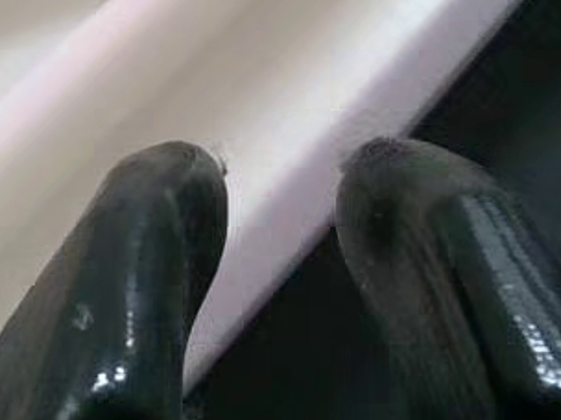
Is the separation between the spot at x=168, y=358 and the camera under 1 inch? No
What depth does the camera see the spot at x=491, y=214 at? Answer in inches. 2.8 inches
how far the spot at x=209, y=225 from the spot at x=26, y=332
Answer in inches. 1.1 inches
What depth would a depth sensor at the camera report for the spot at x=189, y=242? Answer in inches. 3.0 inches
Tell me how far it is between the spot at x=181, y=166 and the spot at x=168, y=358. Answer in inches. 1.1 inches
